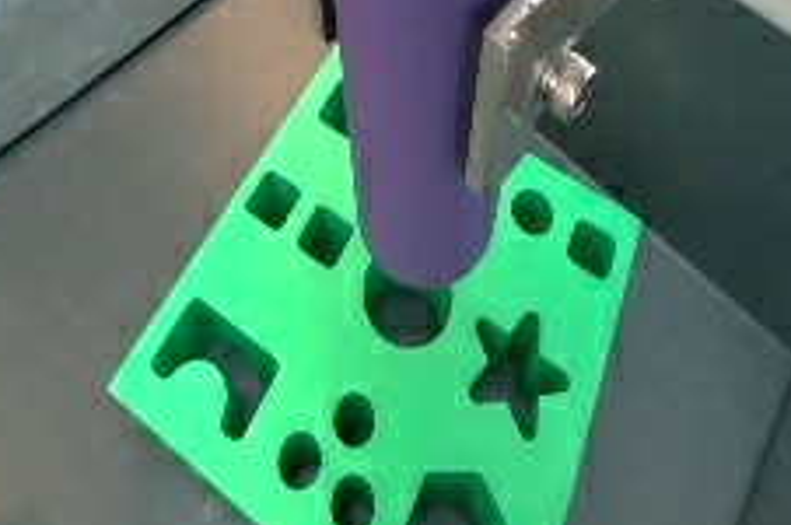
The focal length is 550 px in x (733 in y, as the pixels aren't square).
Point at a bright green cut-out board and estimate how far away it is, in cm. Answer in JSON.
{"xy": [274, 288], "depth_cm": 31.7}
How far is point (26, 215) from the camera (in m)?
0.39
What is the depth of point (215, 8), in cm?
48.7
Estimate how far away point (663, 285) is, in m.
0.39
